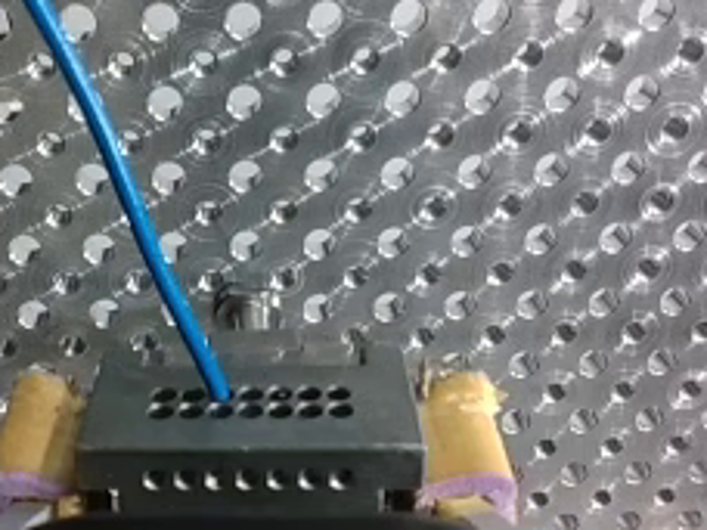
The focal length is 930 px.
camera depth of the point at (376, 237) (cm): 24.3
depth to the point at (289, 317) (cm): 25.1
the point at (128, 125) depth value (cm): 22.1
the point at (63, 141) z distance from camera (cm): 22.0
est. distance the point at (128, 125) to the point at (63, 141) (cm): 1.6
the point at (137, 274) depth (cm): 23.9
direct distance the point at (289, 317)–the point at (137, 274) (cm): 4.2
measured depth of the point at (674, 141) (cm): 24.2
